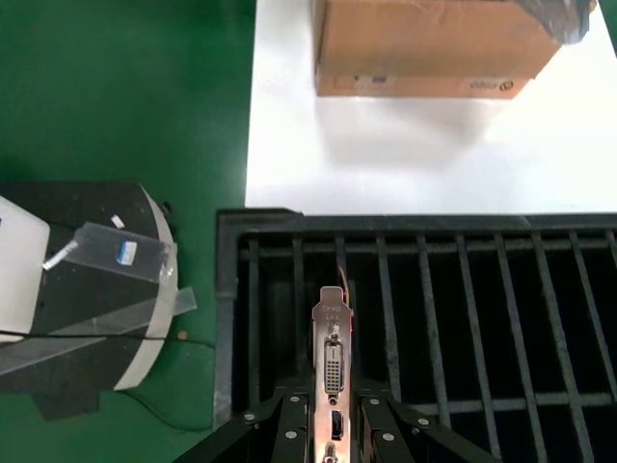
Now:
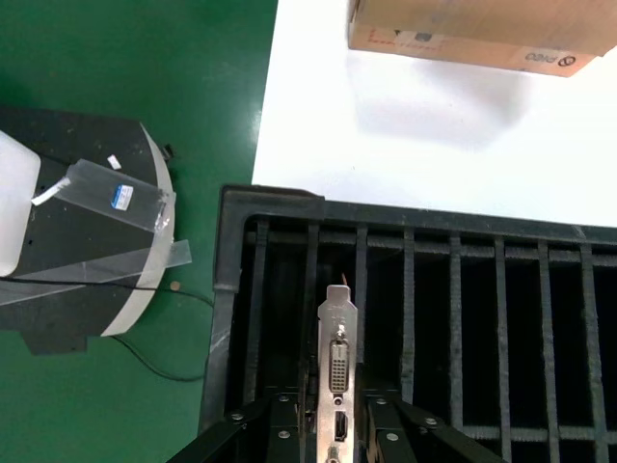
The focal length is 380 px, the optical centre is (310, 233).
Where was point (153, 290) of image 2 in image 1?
[162, 340]
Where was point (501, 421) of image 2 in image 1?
[482, 394]
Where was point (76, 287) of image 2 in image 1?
[88, 343]
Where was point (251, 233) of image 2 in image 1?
[244, 251]
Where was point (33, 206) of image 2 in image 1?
[44, 271]
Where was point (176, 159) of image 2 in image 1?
[175, 214]
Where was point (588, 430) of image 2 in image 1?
[562, 395]
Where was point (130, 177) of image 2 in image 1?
[133, 233]
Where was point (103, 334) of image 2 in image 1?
[116, 387]
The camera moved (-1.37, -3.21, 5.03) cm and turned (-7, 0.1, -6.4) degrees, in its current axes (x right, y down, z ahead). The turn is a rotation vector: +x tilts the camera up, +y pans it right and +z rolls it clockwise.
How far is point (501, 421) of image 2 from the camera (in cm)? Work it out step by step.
Same point in image 1: (482, 394)
Lens distortion: small
With the camera's turn undone = (482, 394) rotated by (7, -0.1, 6.4) degrees = (458, 359)
Parallax in y = 359 - 421 = -62 px
Pixels from centre = 359 - 233 = 126 px
Depth = (focal length * move down - pixels from centre * move ahead) / parallax = (380 * (-3.21) - 126 * 5.03) / (-62) = (-1219.8 - 633.78) / (-62) = -1853.58 / (-62) = 29.9 cm
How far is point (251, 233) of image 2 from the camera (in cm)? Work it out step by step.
Same point in image 1: (244, 251)
Lens distortion: small
With the camera's turn undone = (244, 251) rotated by (7, -0.1, 6.4) degrees = (244, 197)
Parallax in y = 197 - 233 = -36 px
Pixels from centre = 197 - 233 = -36 px
Depth = (focal length * move down - pixels from centre * move ahead) / parallax = (380 * (-3.21) - (-36) * 5.03) / (-36) = (-1219.8 - (-181.08)) / (-36) = -1038.72 / (-36) = 28.9 cm
